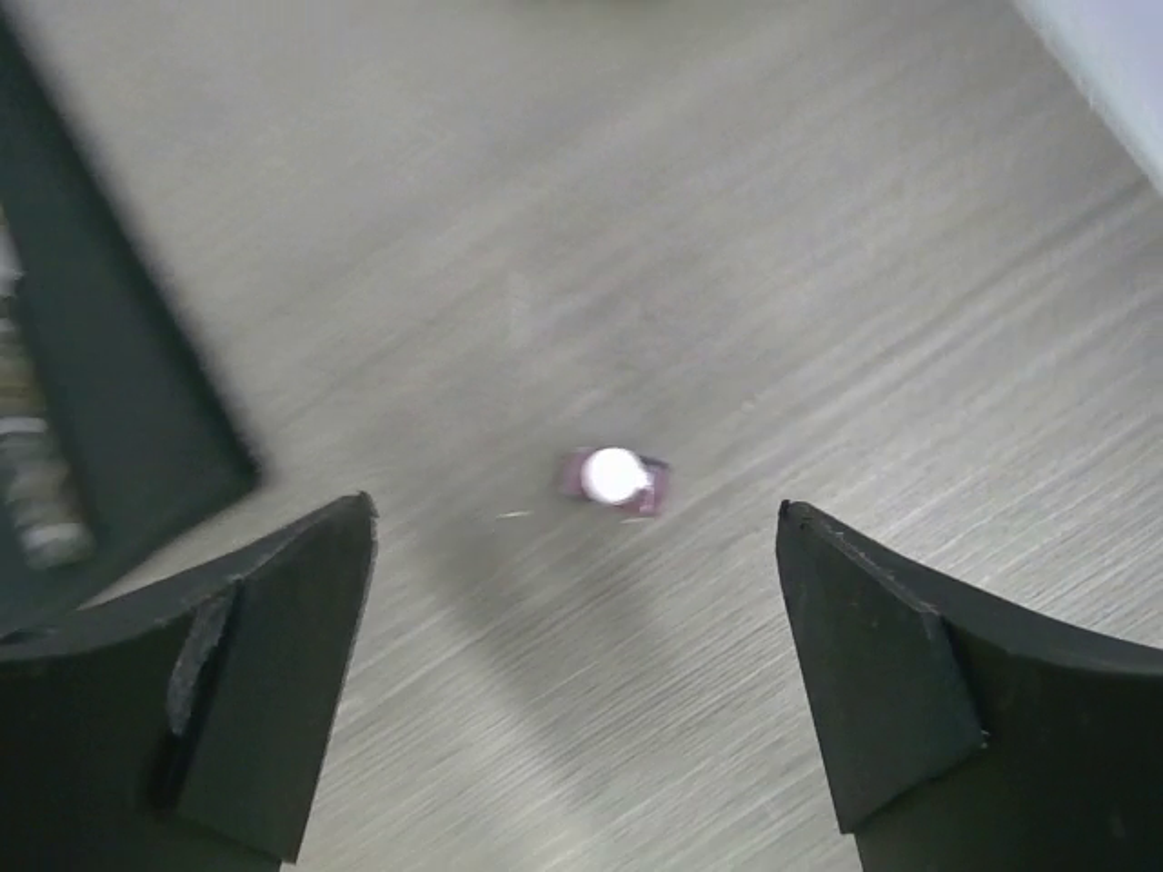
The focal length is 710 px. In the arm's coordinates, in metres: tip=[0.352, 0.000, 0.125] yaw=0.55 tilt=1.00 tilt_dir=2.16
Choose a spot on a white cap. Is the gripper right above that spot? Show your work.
White cap: pixel (615, 476)
Spot straight below the gripper: (597, 521)
Gap right in the picture ≈ 0.007 m
Gap up in the picture ≈ 0.015 m
Picture right, in the arm's axes = (cos(yaw), sin(yaw)) = (cos(0.55), sin(0.55)) = (0.853, 0.523)
Picture up, in the arm's axes = (-sin(yaw), cos(yaw)) = (-0.523, 0.853)
Move = gap right · picture right + gap up · picture up = 0.007 · (0.853, 0.523) + 0.015 · (-0.523, 0.853) = (-0.002, 0.016) m
Goal = tip + move = (0.352, 0.000) + (-0.002, 0.016) = (0.350, 0.016) m
Distance to move = √((-0.002)² + 0.016²) = 0.016 m
Lined up (within 0.02 m)? 0.016 < 0.02, so yes
